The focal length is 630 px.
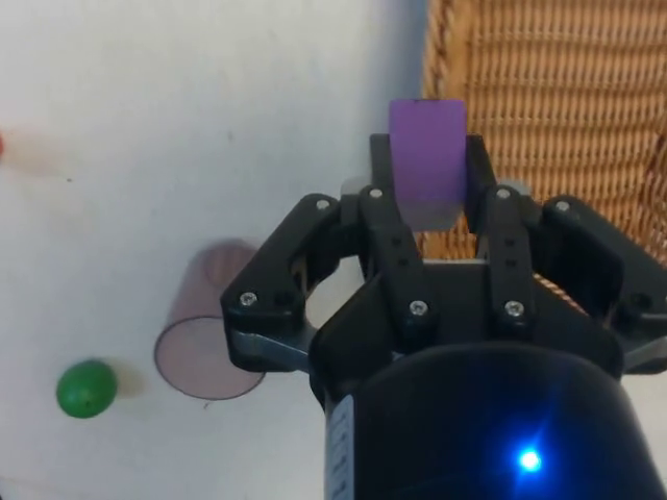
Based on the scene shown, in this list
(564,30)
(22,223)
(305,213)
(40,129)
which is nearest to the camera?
(305,213)

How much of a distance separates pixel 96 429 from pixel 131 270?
182 mm

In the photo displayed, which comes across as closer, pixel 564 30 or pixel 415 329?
pixel 415 329

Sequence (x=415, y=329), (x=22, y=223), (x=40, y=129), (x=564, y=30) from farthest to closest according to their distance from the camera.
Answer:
(x=22, y=223), (x=40, y=129), (x=564, y=30), (x=415, y=329)

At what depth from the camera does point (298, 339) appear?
15.3cm

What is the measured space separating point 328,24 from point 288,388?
0.297 m

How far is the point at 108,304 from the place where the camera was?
48.4 cm

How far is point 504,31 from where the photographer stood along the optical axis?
0.360m

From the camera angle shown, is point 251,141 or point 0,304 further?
point 0,304

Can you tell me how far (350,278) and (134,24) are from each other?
0.726 feet

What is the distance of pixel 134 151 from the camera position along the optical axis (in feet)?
1.360

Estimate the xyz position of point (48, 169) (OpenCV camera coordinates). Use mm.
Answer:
(-189, -61, 422)

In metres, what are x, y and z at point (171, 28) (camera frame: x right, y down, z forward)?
(-0.096, -0.136, 0.372)

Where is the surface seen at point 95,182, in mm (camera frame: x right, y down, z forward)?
(-161, -52, 427)

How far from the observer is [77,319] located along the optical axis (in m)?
0.492

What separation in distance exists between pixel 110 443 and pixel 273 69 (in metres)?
0.374

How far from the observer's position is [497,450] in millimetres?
102

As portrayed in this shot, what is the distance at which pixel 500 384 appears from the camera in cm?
11.2

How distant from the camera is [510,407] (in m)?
0.108

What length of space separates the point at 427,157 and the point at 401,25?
0.616 feet

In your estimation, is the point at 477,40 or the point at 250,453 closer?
the point at 477,40

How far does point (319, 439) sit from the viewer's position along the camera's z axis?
56.9 centimetres

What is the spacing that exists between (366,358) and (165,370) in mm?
283
